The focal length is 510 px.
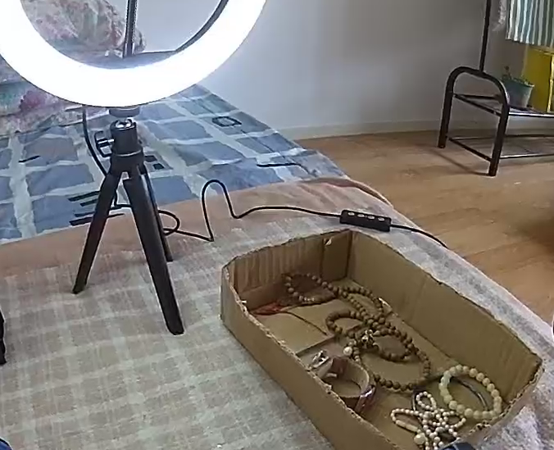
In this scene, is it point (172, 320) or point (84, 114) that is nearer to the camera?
point (172, 320)

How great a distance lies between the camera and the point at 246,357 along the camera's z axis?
1.441ft

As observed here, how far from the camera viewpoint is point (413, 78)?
219.2 cm

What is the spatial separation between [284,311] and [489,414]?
221 mm

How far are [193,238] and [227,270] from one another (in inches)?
7.25

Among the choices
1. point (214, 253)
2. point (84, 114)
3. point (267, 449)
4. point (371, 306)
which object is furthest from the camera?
point (84, 114)

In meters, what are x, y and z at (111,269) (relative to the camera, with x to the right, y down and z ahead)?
(-0.189, 0.048, 0.557)

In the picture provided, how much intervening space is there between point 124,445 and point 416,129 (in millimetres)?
2232

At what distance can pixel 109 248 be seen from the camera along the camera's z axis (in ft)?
1.960

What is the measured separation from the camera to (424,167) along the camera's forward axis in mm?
1885

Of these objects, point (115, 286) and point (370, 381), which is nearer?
point (370, 381)

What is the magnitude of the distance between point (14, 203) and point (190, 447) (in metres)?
0.578

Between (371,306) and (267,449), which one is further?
(371,306)

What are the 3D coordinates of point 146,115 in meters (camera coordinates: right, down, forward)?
(-0.317, -0.279, 1.210)

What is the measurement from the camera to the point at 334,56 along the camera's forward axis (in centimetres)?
197.7

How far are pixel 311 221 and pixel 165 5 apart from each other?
125.7 cm

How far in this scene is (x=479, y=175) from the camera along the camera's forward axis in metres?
1.863

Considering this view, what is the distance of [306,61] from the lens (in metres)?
1.935

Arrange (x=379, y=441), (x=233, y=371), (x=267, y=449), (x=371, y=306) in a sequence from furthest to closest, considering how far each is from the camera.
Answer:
1. (x=371, y=306)
2. (x=233, y=371)
3. (x=267, y=449)
4. (x=379, y=441)

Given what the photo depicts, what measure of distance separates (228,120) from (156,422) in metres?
0.921

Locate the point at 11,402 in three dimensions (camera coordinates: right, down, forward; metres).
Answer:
(-0.224, 0.146, 0.365)

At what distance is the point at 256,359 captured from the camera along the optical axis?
428mm

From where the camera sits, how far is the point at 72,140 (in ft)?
3.419
